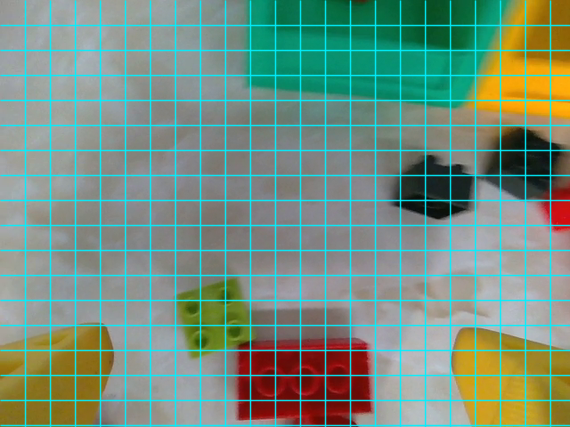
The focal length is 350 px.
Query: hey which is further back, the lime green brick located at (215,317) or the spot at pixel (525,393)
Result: Comparing the lime green brick located at (215,317) with the spot at pixel (525,393), the object at greater depth is the lime green brick located at (215,317).
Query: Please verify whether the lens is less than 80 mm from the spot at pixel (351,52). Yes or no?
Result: No.
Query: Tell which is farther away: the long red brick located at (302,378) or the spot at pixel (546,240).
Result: Comparing the long red brick located at (302,378) with the spot at pixel (546,240), the object at greater depth is the spot at pixel (546,240).
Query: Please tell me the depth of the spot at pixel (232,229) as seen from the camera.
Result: Looking through the camera, the spot at pixel (232,229) is about 196 mm away.
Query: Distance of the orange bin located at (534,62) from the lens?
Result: The camera sees the orange bin located at (534,62) at a depth of 176 mm.
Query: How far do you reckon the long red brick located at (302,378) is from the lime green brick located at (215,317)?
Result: The long red brick located at (302,378) and the lime green brick located at (215,317) sit about 51 mm from each other.
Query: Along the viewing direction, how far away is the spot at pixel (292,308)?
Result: The estimated depth of the spot at pixel (292,308) from the camera is 191 mm.
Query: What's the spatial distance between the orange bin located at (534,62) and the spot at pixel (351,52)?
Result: Straight-line distance, the orange bin located at (534,62) to the spot at pixel (351,52): 94 mm.
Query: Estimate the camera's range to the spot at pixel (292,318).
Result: The camera is separated from the spot at pixel (292,318) by 190 mm.
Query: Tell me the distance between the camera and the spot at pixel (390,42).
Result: The camera sees the spot at pixel (390,42) at a depth of 175 mm.
